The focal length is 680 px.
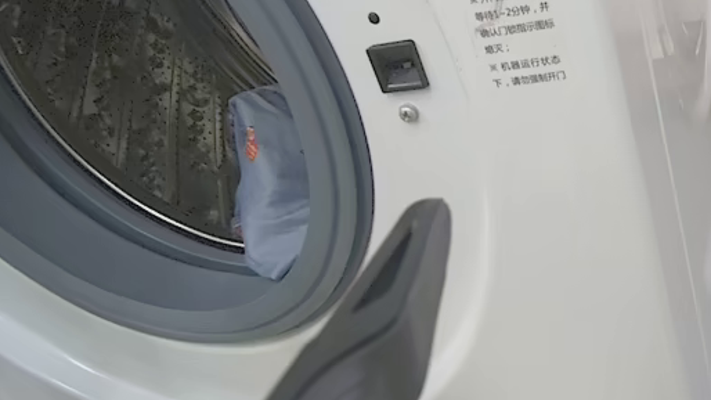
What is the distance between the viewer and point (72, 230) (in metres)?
0.518

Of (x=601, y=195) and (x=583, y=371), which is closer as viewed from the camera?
(x=601, y=195)

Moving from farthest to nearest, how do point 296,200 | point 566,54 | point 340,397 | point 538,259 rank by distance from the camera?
point 296,200 → point 538,259 → point 566,54 → point 340,397

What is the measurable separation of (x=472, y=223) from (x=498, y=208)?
3.0cm

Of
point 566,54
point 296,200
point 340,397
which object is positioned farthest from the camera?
point 296,200

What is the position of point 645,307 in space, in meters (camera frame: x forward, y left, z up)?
(0.273, -0.120, -0.048)

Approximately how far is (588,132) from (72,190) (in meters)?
0.405

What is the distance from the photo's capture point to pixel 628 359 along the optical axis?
0.969ft

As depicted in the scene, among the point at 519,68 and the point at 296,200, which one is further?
the point at 296,200

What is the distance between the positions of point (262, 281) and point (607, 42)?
1.037 ft

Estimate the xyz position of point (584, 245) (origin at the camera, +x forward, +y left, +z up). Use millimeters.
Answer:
(269, -91, -20)

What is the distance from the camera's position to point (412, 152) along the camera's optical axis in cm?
30.7

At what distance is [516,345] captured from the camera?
32.2 cm

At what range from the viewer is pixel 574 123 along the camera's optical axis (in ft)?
0.780

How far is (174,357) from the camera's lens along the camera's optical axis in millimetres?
505

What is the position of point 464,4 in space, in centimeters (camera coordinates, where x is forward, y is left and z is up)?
(23.1, -3.6, 6.7)

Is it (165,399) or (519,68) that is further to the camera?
(165,399)

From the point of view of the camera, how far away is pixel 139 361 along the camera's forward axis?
1.724 ft

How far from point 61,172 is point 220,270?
5.15 inches

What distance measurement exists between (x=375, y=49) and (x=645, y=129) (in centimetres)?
11.3

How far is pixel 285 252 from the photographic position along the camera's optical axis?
0.466 m

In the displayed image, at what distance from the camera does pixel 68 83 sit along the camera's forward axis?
62.7 centimetres

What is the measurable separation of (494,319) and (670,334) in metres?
0.081
